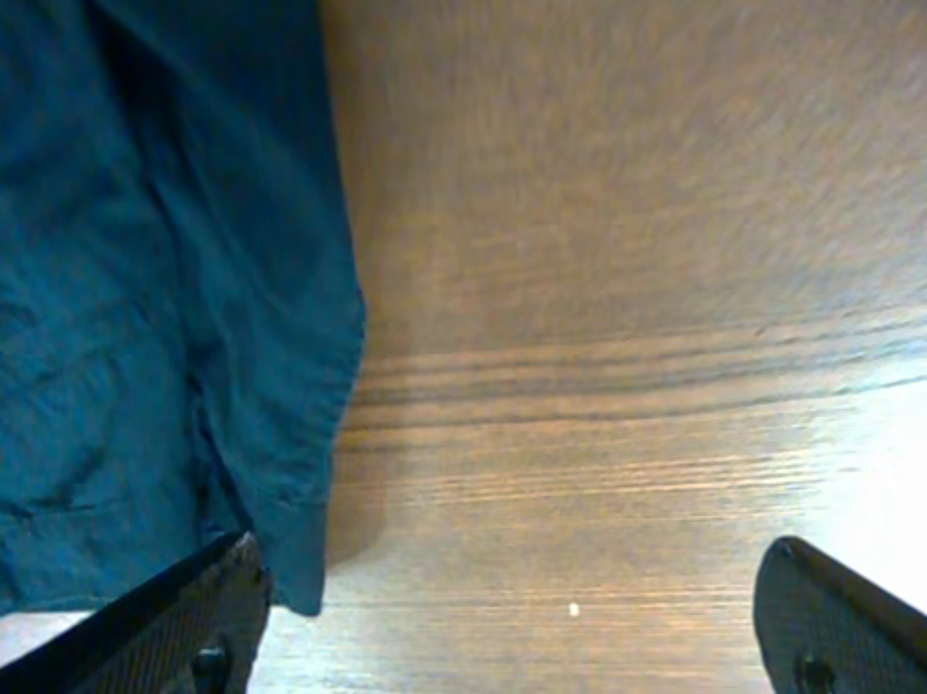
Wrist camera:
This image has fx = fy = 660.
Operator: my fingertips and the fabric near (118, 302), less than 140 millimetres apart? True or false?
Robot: False.
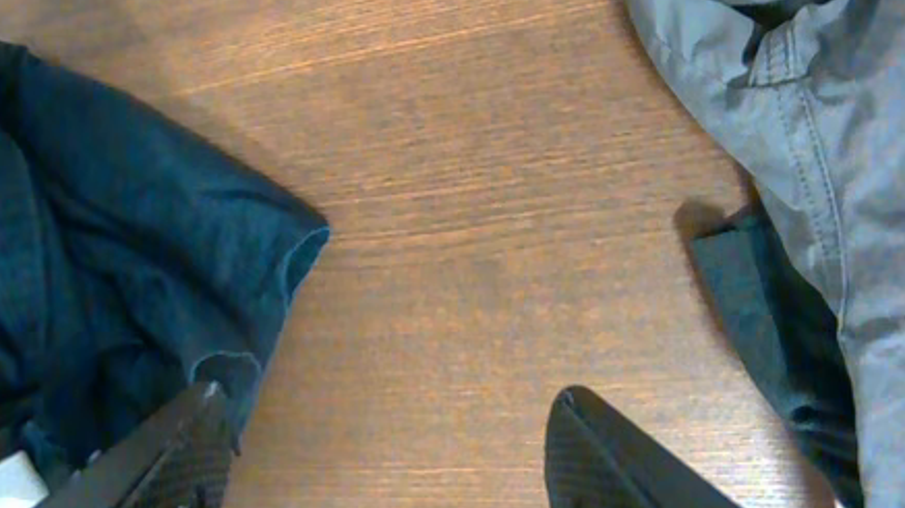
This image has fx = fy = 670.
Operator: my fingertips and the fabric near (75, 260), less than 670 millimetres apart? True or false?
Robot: True.
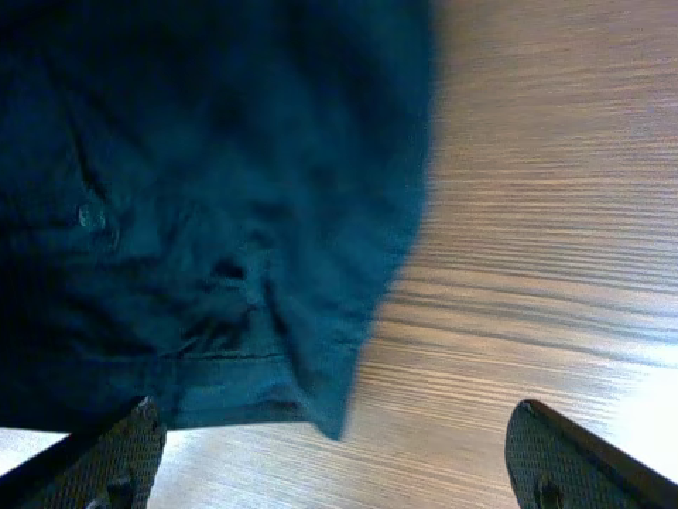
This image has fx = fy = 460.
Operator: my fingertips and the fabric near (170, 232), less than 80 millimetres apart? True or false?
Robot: False.
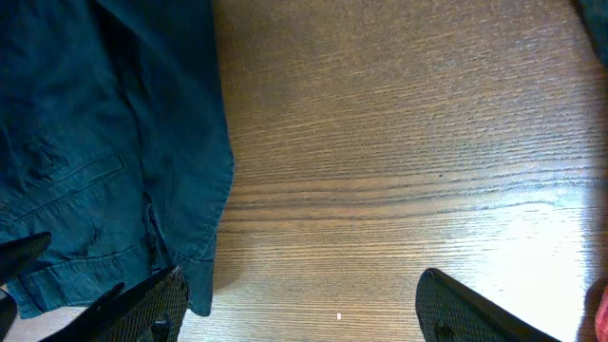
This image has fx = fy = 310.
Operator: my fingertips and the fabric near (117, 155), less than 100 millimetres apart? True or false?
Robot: False.
